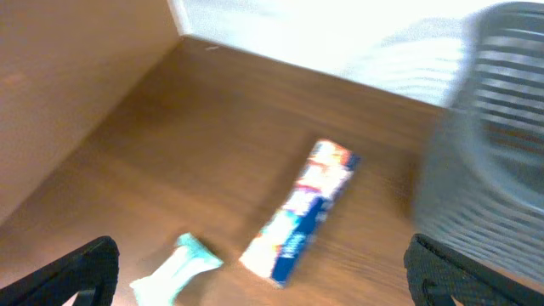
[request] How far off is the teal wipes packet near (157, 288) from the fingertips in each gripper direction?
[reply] 17.5 centimeters to the left, 29.6 centimeters down and 21.3 centimeters forward
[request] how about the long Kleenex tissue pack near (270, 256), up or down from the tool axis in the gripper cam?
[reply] down
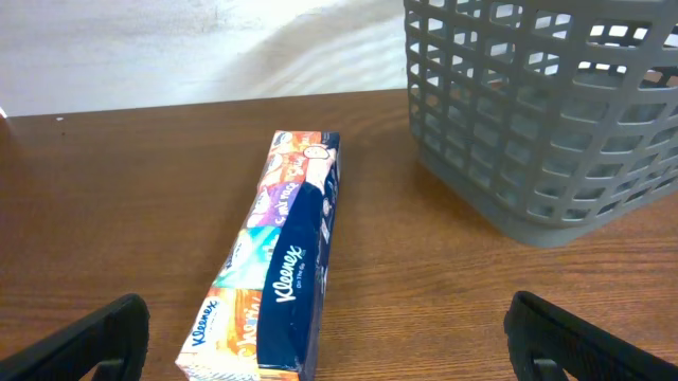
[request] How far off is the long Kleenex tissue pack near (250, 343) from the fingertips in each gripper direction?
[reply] 5.1 centimeters to the left, 9.5 centimeters down and 6.9 centimeters forward
